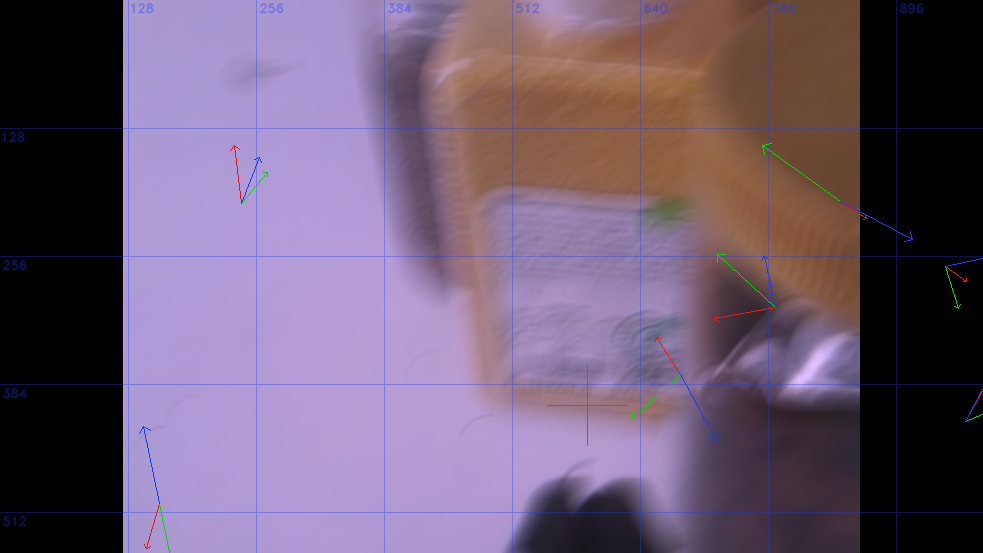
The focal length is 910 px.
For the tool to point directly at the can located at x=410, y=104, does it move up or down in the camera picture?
up

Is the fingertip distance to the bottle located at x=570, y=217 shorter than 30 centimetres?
yes

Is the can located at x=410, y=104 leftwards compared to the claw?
yes

